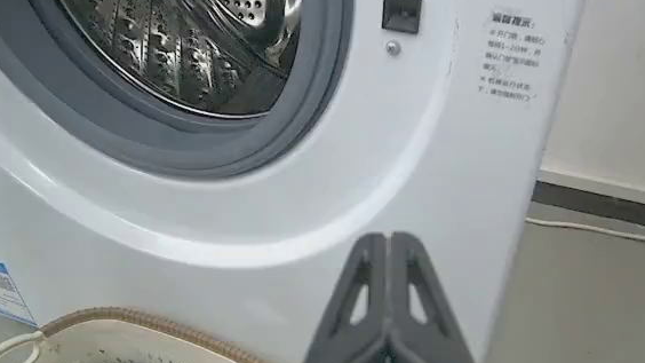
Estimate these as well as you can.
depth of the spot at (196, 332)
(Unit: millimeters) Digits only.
569
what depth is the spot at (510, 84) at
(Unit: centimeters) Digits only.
33.0
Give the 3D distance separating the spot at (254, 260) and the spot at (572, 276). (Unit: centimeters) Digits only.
56.9
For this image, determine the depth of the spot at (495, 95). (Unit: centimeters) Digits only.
33.5
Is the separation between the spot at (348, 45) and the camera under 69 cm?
yes
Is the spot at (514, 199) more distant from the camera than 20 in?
no
